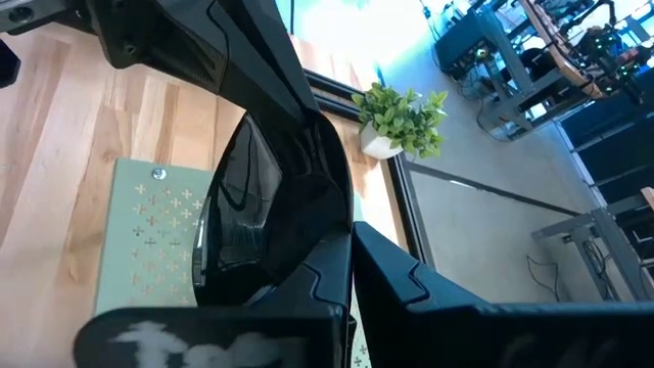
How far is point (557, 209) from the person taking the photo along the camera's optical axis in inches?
133.41

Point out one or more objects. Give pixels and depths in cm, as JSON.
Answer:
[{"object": "mat", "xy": [143, 235], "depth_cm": 22.5}]

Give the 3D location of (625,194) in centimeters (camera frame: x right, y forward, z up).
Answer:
(336.4, 368.7, -13.0)

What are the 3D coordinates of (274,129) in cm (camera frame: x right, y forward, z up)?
(-2.0, 13.2, 2.1)

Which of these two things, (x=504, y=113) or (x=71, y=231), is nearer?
(x=71, y=231)

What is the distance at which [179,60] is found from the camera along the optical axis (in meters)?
0.128

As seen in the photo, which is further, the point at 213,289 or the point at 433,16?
the point at 433,16

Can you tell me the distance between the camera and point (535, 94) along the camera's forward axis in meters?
3.034

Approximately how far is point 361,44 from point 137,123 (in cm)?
256.7

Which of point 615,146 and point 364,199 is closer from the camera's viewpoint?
point 364,199

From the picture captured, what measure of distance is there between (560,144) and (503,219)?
8.463 feet

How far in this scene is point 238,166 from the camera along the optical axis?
0.148 metres

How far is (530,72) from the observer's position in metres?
3.140

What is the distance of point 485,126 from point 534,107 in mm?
568

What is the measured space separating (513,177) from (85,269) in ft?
11.316

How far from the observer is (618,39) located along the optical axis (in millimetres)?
3080

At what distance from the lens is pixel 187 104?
1.557 feet

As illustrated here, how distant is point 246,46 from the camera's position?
11.5 centimetres
